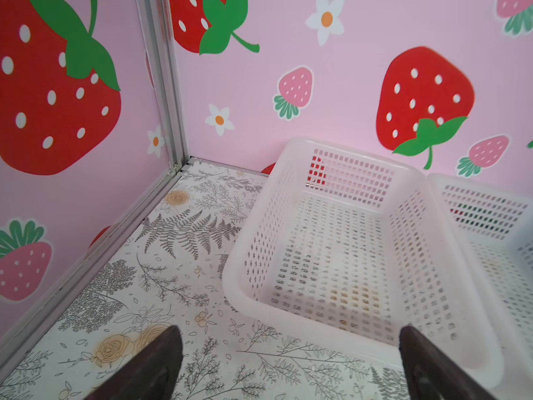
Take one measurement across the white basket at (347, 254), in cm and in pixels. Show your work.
Actual size ~ 26.6 cm
Edges: (247, 218), (475, 291)
Size in pixels = sqrt((475 - 247)**2 + (291 - 218)**2) = 239 px
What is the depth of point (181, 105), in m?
0.469
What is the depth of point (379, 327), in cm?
30.3
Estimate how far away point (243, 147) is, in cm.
51.6
